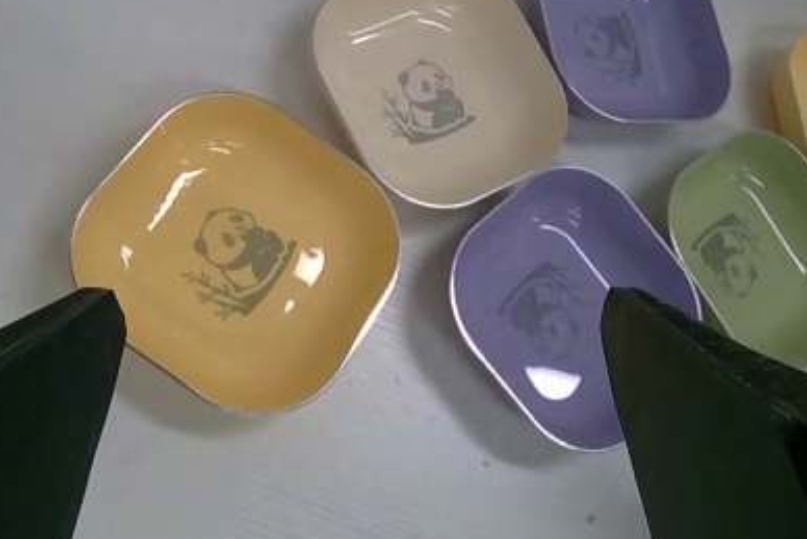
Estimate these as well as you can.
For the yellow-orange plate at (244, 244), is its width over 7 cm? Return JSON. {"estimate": true}
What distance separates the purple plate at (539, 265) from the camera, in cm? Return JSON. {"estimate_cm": 47.6}
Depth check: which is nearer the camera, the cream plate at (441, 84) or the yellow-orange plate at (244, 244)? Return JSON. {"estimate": "yellow-orange plate"}
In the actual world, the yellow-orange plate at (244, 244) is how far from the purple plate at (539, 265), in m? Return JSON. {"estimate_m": 0.174}
